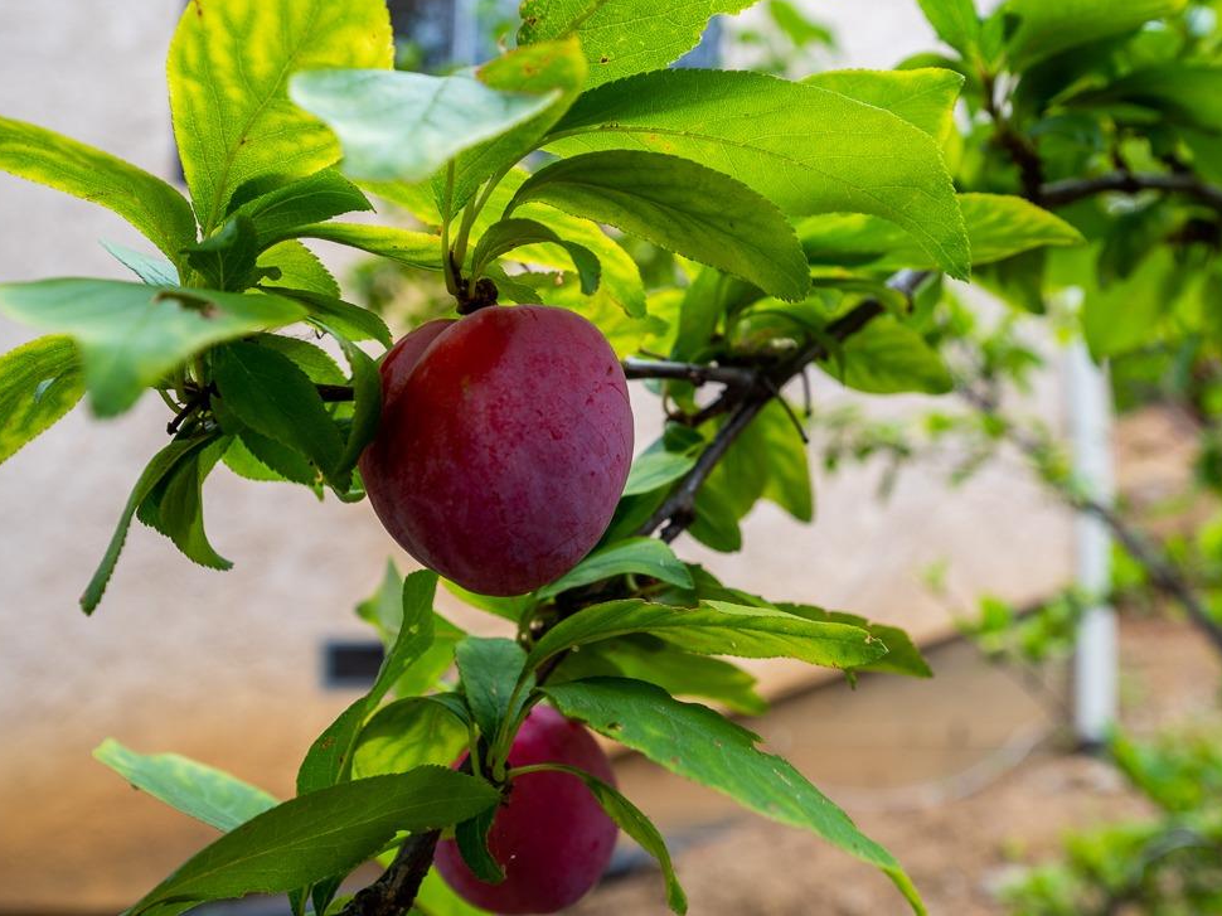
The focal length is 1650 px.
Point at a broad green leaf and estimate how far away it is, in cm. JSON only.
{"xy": [782, 149], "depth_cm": 29.4}
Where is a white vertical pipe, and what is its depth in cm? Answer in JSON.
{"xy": [1092, 544], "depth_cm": 277.2}
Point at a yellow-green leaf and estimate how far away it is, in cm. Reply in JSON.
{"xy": [257, 71], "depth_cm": 28.8}
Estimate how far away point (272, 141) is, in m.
0.299
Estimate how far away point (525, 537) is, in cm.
28.7
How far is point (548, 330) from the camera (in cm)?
29.1
